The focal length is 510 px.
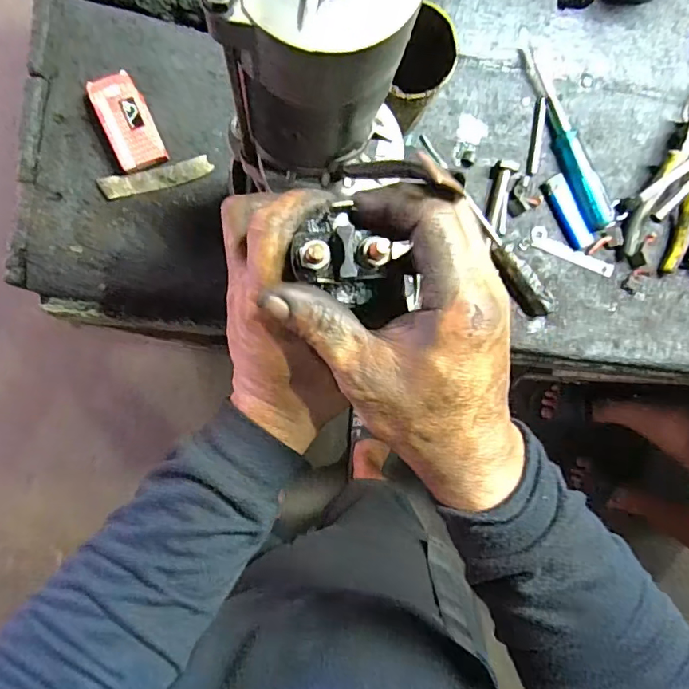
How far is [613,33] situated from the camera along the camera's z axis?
509 millimetres

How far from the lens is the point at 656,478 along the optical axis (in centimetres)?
124.5

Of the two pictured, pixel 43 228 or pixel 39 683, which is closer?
pixel 39 683

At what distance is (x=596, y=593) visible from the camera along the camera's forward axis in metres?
0.260

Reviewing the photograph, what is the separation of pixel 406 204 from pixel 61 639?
268 millimetres

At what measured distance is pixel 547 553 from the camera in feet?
0.819

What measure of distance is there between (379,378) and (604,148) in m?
0.440

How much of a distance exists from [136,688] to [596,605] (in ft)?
0.785

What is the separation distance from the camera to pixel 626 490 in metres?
1.298

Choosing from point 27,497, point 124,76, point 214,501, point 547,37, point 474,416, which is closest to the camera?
point 474,416

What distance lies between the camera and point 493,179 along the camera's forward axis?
20.37 inches

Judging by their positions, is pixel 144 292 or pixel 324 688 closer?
pixel 324 688

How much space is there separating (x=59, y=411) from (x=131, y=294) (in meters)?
0.850

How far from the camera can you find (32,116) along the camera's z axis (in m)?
0.455

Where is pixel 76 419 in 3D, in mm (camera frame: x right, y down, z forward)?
(-641, 180, 1218)

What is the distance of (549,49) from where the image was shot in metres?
0.506

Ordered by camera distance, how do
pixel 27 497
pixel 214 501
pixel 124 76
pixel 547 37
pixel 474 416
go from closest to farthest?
pixel 474 416 < pixel 214 501 < pixel 124 76 < pixel 547 37 < pixel 27 497

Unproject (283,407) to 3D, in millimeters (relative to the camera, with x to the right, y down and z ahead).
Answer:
(-34, 35, 282)

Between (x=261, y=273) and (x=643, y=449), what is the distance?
1317mm

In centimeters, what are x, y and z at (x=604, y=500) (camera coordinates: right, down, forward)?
(67.3, 40.3, 131.4)

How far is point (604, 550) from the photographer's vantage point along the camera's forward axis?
0.895 ft

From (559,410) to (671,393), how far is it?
12.37 inches
